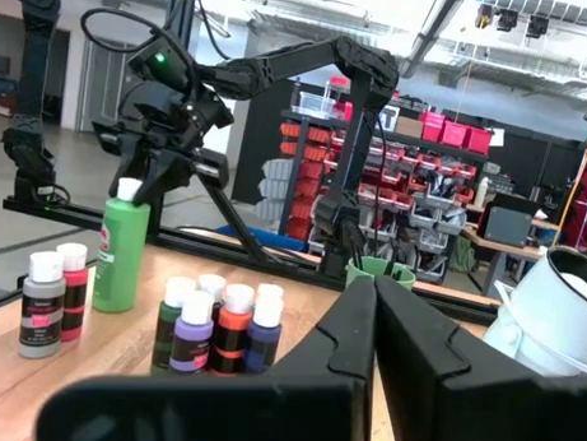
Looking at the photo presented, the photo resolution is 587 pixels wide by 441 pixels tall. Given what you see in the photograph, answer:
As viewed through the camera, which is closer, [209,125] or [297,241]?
[209,125]

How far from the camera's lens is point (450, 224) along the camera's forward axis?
214.8cm

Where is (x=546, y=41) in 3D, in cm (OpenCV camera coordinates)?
(248.2, -175.6, 382.5)

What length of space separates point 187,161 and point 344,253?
1.130 feet

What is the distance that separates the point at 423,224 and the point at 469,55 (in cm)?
297.8

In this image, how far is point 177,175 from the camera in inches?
21.21

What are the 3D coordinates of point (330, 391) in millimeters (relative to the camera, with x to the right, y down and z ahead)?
(3, 14, 35)

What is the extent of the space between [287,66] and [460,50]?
4377 millimetres

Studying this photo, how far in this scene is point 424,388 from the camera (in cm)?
6.4

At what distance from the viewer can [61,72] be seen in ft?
15.85

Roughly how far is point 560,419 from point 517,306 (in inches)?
18.04

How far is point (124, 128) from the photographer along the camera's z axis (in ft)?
1.78

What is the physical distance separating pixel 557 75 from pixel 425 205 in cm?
303.2

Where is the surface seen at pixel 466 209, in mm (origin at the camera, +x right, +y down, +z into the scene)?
(1041, -65, 2401)

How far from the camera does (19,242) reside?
9.307ft

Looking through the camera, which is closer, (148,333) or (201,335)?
(201,335)

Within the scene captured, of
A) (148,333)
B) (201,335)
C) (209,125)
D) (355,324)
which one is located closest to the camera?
(355,324)

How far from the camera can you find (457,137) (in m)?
2.16

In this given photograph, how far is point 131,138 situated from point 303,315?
340mm

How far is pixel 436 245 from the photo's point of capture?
221.2 cm

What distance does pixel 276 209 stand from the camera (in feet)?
9.48

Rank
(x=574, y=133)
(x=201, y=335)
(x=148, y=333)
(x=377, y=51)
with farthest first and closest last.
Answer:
(x=574, y=133), (x=377, y=51), (x=148, y=333), (x=201, y=335)

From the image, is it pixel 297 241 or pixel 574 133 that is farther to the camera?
pixel 574 133
